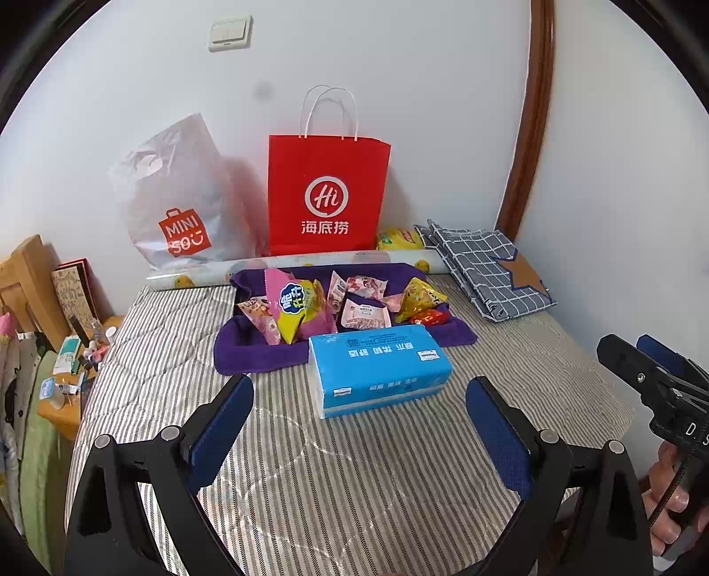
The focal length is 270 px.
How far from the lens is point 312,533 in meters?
0.176

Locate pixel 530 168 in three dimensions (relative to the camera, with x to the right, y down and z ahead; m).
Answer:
(0.497, -0.391, 0.616)

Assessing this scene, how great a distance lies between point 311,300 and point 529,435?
0.294 metres

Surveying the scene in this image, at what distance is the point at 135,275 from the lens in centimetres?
54.8

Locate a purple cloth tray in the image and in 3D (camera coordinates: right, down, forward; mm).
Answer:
[248, 350], at (-136, 59, 309)

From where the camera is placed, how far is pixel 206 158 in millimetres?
359

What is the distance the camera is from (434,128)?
55.1cm

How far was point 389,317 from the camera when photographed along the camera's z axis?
1.466ft

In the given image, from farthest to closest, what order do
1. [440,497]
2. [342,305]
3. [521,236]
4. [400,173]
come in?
1. [521,236]
2. [400,173]
3. [342,305]
4. [440,497]

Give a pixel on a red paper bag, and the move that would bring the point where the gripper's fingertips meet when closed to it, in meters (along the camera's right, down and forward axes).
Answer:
(328, 195), offset (-0.062, -0.239, 0.363)

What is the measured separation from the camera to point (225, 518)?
169 millimetres

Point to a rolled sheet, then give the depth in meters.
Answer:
[288, 261], 0.490 meters

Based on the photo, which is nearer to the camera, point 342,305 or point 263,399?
point 263,399

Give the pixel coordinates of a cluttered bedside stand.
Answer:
(67, 368)

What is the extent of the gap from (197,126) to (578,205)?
848 mm

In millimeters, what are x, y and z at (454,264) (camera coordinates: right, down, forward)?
(204, -81, 565)

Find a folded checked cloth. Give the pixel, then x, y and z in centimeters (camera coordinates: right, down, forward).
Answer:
(488, 270), at (29.3, -7.1, 57.8)

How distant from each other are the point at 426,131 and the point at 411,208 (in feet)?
0.692

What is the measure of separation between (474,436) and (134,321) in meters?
0.554

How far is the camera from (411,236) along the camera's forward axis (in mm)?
670

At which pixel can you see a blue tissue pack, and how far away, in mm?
[381,370], 282 mm

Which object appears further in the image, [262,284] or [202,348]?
[262,284]

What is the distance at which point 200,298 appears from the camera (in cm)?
43.8
